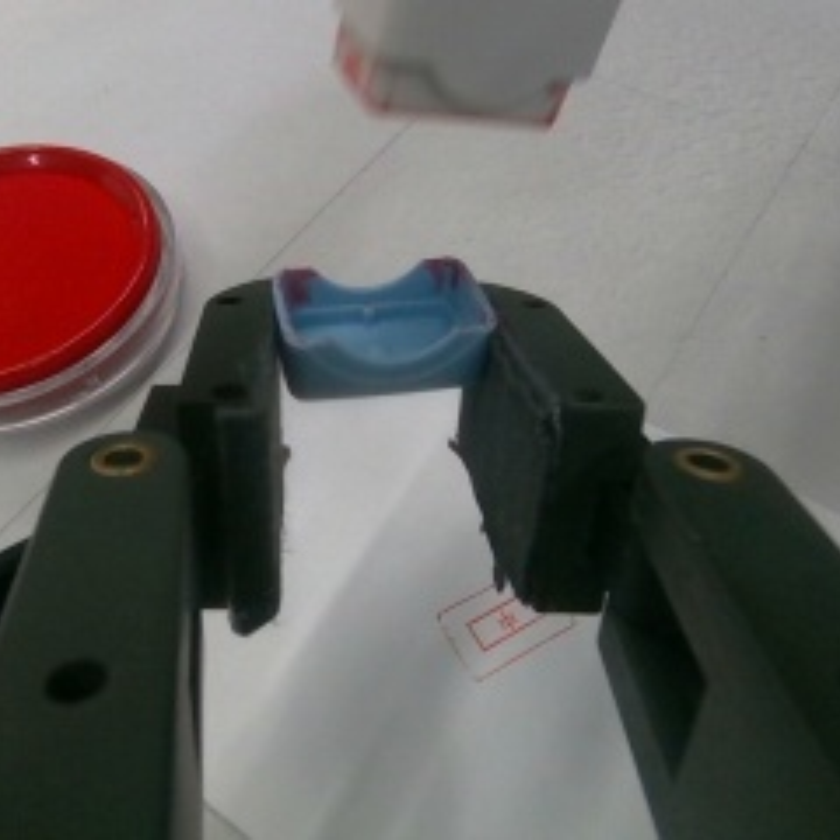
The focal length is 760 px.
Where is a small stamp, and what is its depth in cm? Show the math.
Location: (495, 631)
Endpoints: (487, 588), (524, 655)
Apparent span = √((524 - 487)² + (655 - 588)²) = 77 px
Actual span ≈ 1.3 cm
Distance from the camera = focal length × actual span / apparent span = 760 × 1.3 / 77 = 12.8 cm
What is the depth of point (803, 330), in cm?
16.9
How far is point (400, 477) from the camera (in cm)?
15.5
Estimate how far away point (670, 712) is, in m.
0.071
